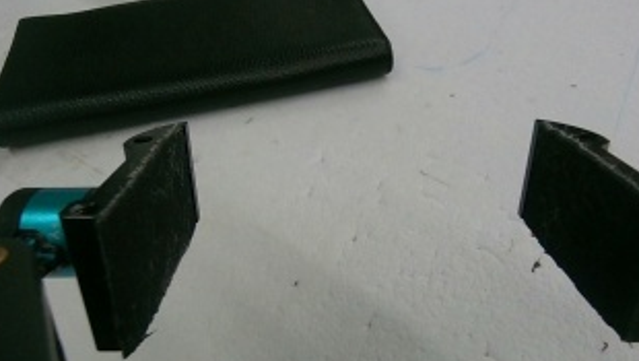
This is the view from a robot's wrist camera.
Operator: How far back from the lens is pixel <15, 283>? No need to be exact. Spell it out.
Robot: sixty-one millimetres
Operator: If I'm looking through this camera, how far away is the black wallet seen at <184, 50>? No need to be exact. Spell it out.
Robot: two hundred sixteen millimetres
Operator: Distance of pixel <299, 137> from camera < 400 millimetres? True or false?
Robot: true
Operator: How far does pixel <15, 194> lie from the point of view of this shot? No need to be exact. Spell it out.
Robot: eighty-three millimetres
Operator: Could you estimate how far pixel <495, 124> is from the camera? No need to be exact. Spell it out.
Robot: two hundred one millimetres
